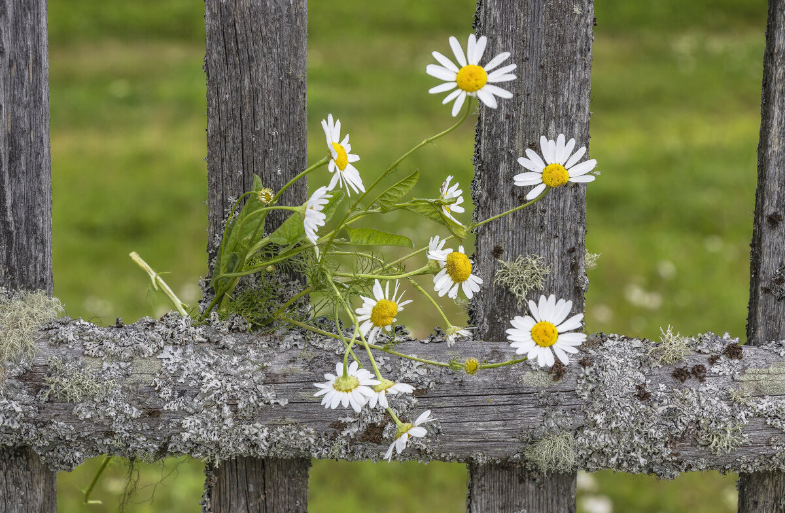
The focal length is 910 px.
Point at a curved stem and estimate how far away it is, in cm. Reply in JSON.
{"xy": [398, 163], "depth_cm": 36.1}
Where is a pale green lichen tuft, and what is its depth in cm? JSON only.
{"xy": [74, 383], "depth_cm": 40.6}
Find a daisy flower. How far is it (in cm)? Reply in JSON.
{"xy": [470, 74], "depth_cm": 35.5}
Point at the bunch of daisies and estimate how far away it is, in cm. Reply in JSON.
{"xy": [392, 277], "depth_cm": 39.4}
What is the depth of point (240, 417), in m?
0.411
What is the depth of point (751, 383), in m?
0.423
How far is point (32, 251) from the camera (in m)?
0.436
